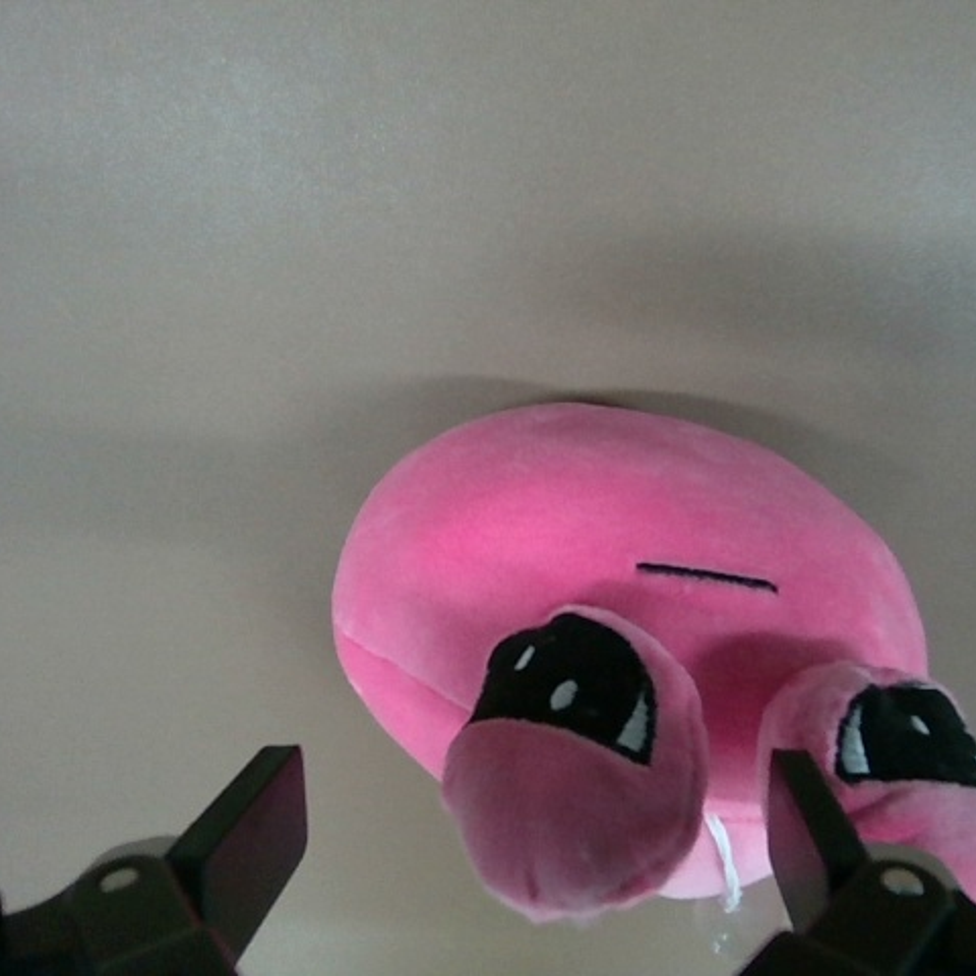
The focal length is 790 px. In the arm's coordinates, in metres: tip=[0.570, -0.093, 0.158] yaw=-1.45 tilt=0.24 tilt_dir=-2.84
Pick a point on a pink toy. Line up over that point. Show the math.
Pink toy: pixel (604, 604)
Where the gripper would land: (536, 794)
Gap right in the image ≈ 0.017 m
Gap up in the image ≈ 0.029 m
Image right, in the arm's axes = (cos(yaw), sin(yaw)) = (cos(-1.45), sin(-1.45)) = (0.121, -0.993)
Image up, in the arm's axes = (-sin(yaw), cos(yaw)) = (0.993, 0.121)
Move = gap right × image right + gap up × image up = 0.017 × (0.121, -0.993) + 0.029 × (0.993, 0.121) = (0.031, -0.013) m
New position = tip + move = (0.570, -0.093) + (0.031, -0.013) = (0.601, -0.106) m
Length of the move = √(0.031² + (-0.013)²) = 0.034 m
Lined up already (within 0.02 m)? 0.034 ≥ 0.02, so no
